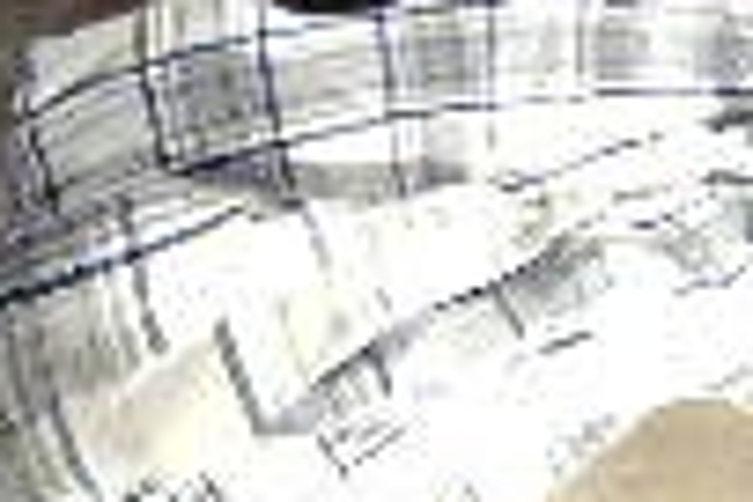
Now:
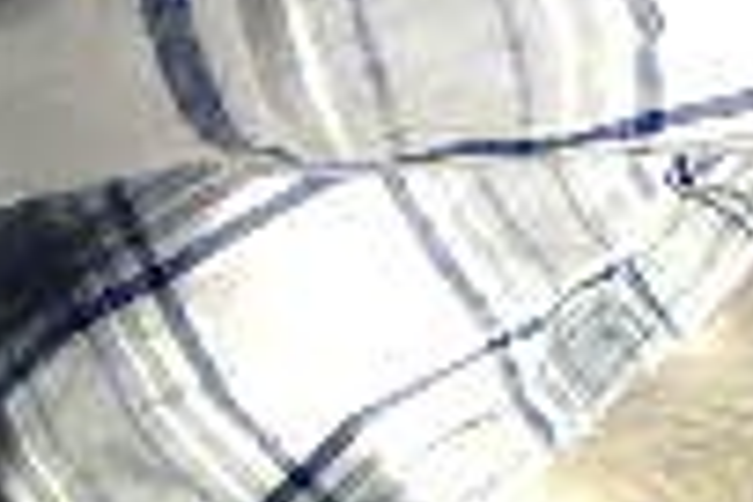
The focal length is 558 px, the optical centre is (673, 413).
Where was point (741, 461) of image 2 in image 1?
[646, 479]
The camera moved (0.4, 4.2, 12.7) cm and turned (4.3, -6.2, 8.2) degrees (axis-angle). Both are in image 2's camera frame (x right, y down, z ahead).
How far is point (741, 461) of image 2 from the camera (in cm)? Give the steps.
Match in image 1: (646, 479)
Lens distortion: small
With the camera's turn undone = (646, 479) rotated by (-4.3, 6.2, -8.2) degrees = (719, 521)
Shift in y = 521 - 461 = 60 px
Pixels from centre = 521 - 413 = 108 px
Depth = (focal length * move down - pixels from centre * move ahead) / shift = (558 * 4.2 - 108 * 12.7) / 60 = (2343.6 - 1371.6) / 60 = 972 / 60 = 16.2 cm
